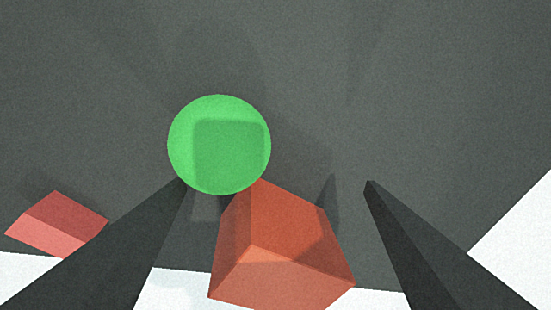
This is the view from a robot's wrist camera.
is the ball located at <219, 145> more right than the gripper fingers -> Nope.
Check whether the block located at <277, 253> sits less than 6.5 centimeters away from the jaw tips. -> Yep.
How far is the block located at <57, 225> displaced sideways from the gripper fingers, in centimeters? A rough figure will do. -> 15 centimeters to the left.
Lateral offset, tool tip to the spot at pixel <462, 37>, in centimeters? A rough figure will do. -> 12 centimeters to the right.
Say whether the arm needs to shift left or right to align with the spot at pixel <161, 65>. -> Left.
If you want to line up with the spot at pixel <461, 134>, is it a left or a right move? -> Right.
